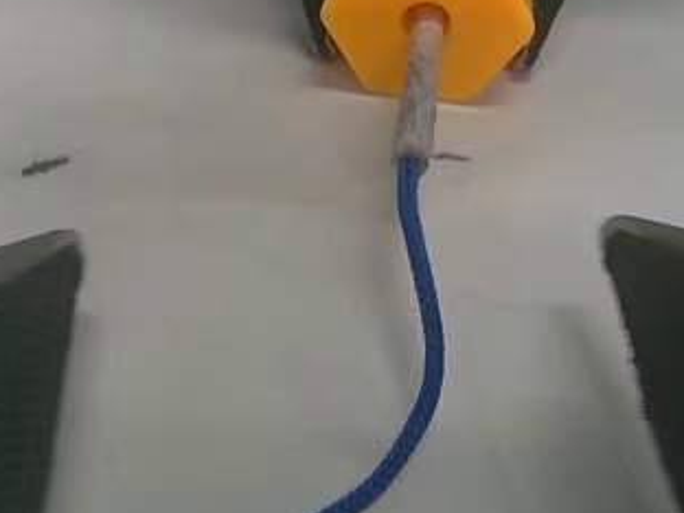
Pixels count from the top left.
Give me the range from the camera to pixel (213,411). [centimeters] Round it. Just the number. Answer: 10
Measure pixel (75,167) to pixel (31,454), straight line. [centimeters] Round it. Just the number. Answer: 6
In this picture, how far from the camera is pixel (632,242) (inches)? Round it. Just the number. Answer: 4
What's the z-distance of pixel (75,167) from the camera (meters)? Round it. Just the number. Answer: 0.13
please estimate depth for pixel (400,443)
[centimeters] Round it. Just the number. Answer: 10
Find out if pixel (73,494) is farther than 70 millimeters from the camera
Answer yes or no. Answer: yes
